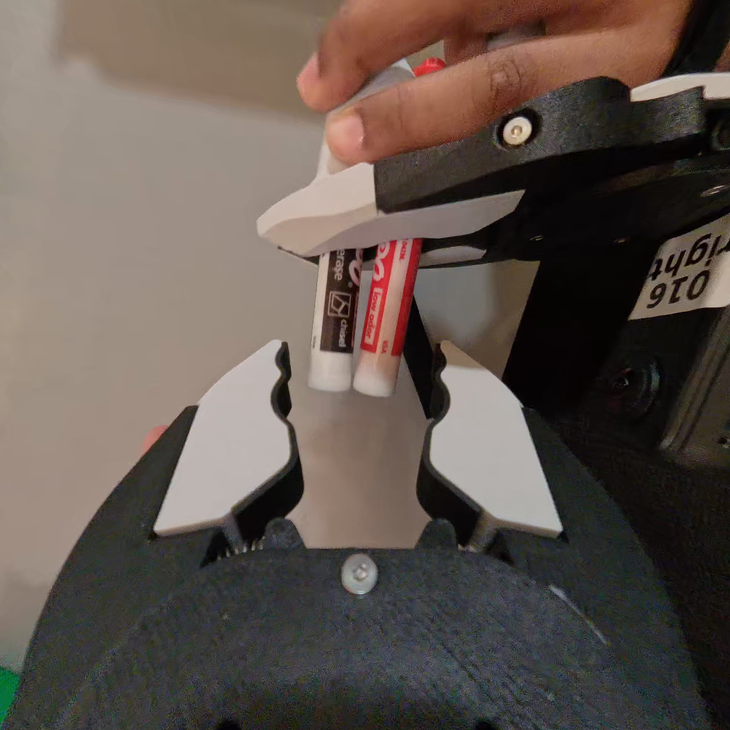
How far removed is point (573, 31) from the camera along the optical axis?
0.080 meters

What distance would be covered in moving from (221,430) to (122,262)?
23.4 centimetres

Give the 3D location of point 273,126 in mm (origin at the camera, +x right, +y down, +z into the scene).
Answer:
(-68, -176, 226)

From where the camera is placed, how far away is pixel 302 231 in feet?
0.353

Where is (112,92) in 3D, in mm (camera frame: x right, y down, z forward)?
(-188, -202, 228)

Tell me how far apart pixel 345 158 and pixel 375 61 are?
0.083ft

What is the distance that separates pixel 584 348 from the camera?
0.262 m

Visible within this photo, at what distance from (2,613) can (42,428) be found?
16.3cm

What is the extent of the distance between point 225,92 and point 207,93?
0.014 meters

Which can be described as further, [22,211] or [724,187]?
[22,211]

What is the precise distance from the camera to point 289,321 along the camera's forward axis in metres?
0.235

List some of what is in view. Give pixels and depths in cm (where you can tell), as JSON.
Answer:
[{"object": "red-labelled marker", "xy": [381, 320], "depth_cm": 11.9}, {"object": "black-labelled marker", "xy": [331, 320], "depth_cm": 11.9}, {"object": "red cap", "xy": [428, 66]}]

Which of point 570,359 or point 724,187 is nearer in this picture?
point 724,187

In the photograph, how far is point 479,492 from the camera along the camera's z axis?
0.067 meters

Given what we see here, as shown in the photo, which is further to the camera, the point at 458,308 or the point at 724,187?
the point at 458,308

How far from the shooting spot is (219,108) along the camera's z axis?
226 mm

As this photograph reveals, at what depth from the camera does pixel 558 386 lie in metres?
0.266

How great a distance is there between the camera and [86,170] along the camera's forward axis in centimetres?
23.1
